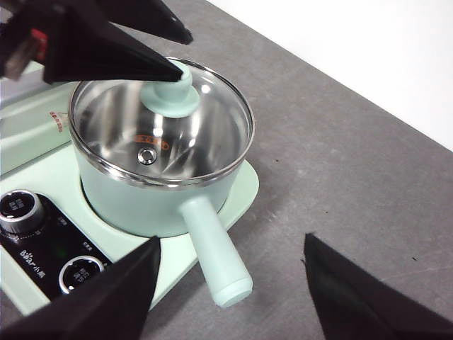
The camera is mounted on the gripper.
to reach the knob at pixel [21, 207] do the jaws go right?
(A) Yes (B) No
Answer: B
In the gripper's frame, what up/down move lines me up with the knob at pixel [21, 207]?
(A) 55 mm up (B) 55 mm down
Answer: B
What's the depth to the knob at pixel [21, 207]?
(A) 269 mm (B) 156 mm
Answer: A
